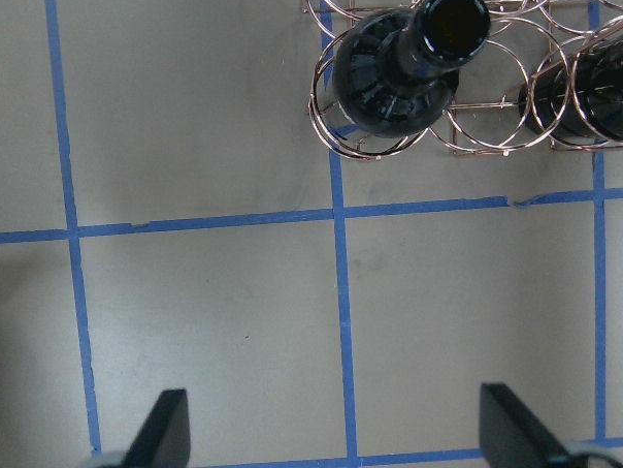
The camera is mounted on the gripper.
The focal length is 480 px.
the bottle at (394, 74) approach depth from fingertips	8cm.
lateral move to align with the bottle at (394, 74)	4cm right.
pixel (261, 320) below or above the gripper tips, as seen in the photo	Above.
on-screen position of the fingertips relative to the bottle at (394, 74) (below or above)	Below.
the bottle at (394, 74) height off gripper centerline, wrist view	12cm up.
